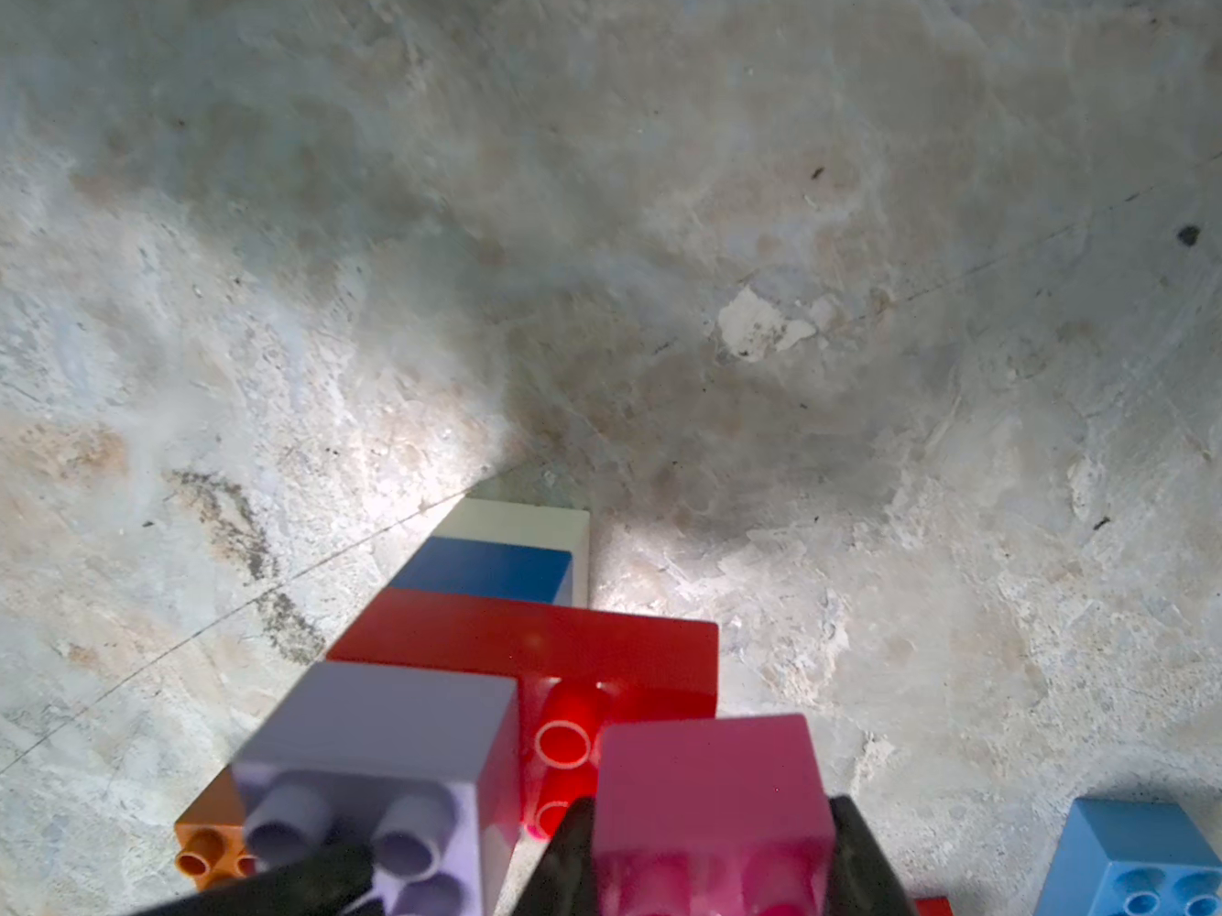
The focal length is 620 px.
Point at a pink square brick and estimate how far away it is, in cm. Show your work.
Location: (713, 814)
Endpoints: (597, 873), (829, 859)
Span in the image = sqrt((829 - 597)^2 + (873 - 859)^2) = 232 px
Physical span ≈ 3.0 cm
Distance = focal length * physical span / span in the image = 620 * 3.0 / 232 = 8.0 cm
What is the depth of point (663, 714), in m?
0.105
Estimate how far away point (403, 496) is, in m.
0.149
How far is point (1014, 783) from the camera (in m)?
0.178
